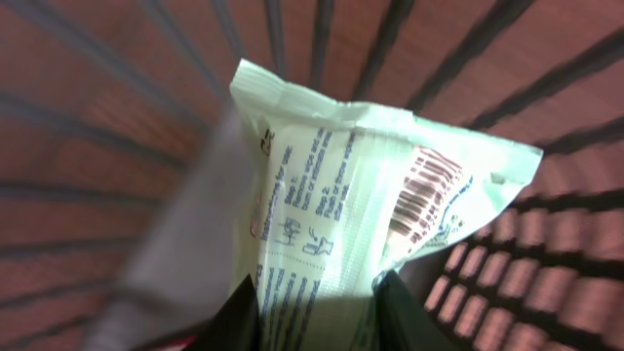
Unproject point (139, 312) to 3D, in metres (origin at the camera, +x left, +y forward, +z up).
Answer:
(0.162, 0.293, -0.127)

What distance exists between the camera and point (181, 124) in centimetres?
24.8

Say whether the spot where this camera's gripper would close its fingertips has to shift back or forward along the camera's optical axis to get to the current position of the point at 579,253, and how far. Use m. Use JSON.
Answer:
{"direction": "forward", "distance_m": 0.053}

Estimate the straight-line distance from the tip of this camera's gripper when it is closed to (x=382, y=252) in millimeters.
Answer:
27

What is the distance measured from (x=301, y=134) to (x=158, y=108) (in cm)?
16.7

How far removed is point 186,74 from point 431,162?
188 mm

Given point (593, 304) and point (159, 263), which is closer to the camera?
point (593, 304)

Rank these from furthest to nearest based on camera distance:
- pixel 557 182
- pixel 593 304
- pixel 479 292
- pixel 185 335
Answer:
1. pixel 185 335
2. pixel 479 292
3. pixel 557 182
4. pixel 593 304

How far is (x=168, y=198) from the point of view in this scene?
0.968ft

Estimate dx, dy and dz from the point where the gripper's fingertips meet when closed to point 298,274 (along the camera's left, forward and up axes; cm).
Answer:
(0.3, -1.8, 1.0)

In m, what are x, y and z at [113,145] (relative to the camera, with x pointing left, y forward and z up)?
(0.124, 0.195, 0.019)

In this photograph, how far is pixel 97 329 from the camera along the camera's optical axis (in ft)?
0.912

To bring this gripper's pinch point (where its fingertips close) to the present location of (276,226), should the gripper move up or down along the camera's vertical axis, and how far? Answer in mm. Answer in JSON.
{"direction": "up", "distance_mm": 21}

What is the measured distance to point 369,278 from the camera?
0.250 ft

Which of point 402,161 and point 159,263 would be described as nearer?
point 402,161

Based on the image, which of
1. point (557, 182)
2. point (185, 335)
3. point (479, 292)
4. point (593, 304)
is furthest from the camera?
point (185, 335)

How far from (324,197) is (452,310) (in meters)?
0.176

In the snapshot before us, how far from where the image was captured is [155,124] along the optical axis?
219 mm

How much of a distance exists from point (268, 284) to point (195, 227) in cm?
25.5

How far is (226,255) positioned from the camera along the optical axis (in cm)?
30.5

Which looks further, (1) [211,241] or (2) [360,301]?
(1) [211,241]

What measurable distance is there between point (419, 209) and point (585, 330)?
0.362ft

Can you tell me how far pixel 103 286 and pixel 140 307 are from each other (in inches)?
1.69

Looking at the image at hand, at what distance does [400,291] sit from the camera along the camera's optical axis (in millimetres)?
72

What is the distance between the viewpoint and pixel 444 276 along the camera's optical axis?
0.763ft

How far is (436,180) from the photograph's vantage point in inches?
3.52

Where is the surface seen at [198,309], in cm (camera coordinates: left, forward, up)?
(10.9, 29.7, -12.6)
